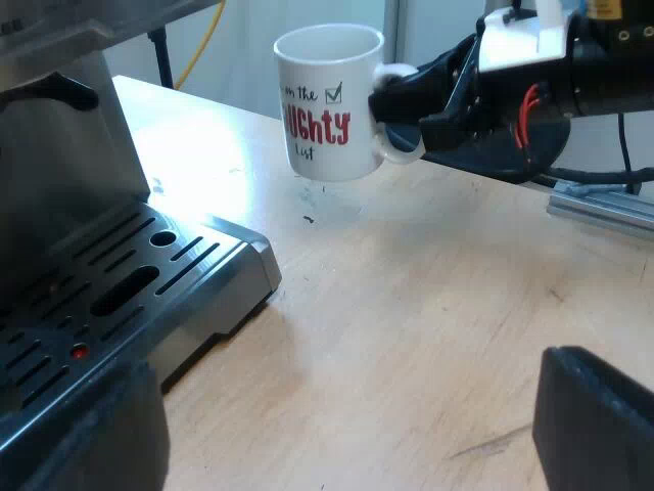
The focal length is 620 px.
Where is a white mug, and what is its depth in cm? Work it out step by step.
Pixel: (327, 102)
Edges: (340, 23), (359, 177)
Apparent size = √((359 - 340)² + (177 - 23)²) = 155 px
Real size ≈ 11.8 cm
Distance = focal length · real size / apparent size = 620 · 11.8 / 155 = 47.2 cm
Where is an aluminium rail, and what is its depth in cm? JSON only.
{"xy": [604, 206], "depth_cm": 56.8}
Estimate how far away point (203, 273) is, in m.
0.432
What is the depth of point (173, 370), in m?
0.405
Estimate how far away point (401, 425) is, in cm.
40.2
